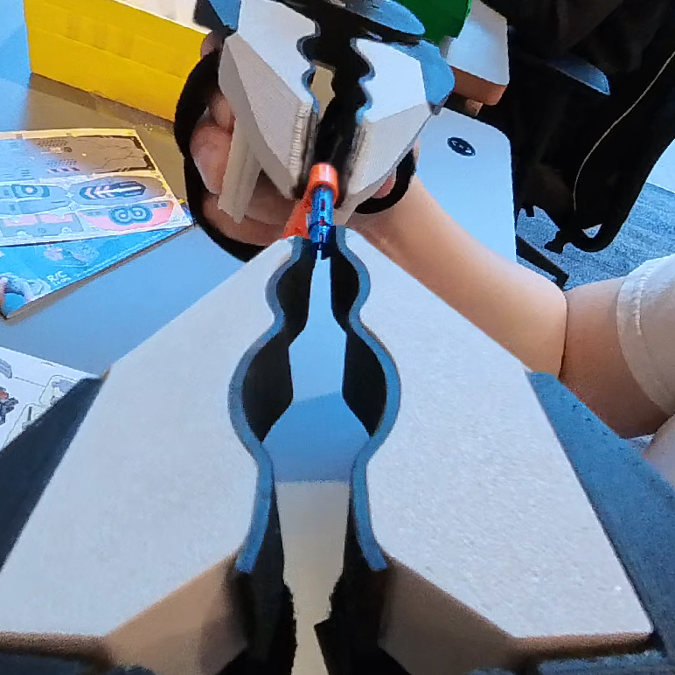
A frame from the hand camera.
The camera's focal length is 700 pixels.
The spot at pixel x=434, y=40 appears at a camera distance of 906 millimetres.
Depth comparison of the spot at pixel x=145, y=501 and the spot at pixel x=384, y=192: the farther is the spot at pixel x=384, y=192.
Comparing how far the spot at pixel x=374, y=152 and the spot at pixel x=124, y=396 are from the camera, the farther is the spot at pixel x=374, y=152.
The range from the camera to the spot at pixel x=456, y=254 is 416 millimetres.
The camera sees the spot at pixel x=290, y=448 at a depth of 475 millimetres.
